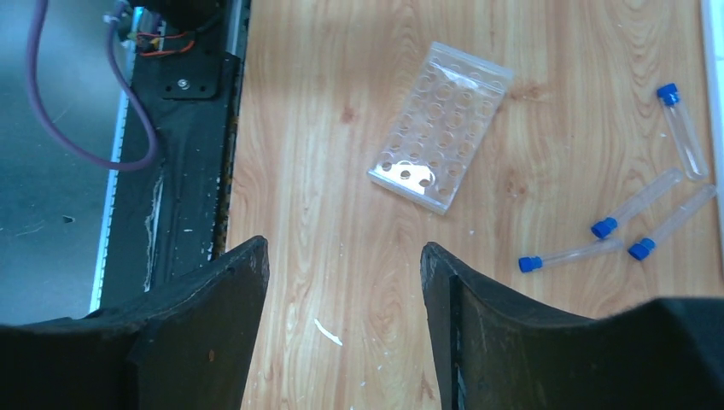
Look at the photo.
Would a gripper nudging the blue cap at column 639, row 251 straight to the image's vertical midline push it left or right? left
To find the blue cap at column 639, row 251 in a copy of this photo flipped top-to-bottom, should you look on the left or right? right
